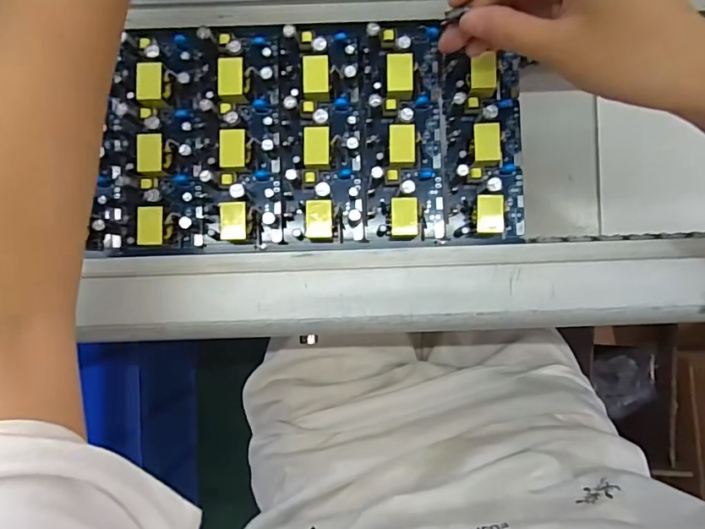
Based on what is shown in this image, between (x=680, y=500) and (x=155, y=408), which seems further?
(x=155, y=408)

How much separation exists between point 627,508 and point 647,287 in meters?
0.152

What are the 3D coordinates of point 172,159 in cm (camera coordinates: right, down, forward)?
(-10.7, -6.3, 28.7)

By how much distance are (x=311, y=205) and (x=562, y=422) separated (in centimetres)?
29.7

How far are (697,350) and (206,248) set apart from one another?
1.113m

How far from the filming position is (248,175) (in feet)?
0.950

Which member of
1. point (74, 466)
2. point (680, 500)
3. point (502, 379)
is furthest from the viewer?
point (502, 379)

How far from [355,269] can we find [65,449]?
162mm

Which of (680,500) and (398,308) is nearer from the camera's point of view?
(398,308)

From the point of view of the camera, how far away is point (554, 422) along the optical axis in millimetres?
414

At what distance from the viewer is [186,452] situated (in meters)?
0.938

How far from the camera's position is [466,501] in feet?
1.082

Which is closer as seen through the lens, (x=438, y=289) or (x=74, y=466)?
(x=74, y=466)

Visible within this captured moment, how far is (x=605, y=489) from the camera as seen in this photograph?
0.336m

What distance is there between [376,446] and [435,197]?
0.215 m

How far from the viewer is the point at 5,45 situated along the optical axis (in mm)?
185

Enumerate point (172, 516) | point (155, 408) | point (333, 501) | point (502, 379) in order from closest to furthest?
point (172, 516) → point (333, 501) → point (502, 379) → point (155, 408)

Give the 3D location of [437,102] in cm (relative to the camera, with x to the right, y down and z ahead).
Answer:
(5.2, -9.9, 29.5)

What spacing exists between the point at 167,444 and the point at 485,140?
0.854 m

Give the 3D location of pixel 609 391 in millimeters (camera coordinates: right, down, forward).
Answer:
(465, 230, 873)

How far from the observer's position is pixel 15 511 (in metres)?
0.151

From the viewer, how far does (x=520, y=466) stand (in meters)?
0.368

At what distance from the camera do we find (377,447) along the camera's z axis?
15.38 inches
